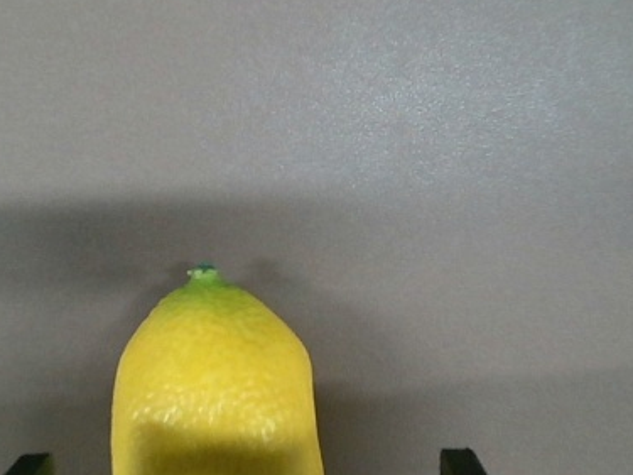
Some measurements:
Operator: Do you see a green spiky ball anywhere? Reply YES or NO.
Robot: NO.
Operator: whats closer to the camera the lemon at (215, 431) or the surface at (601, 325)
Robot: The lemon at (215, 431).
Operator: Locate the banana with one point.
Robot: I can't see the banana here.
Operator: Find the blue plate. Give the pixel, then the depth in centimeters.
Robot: I don't see a blue plate.
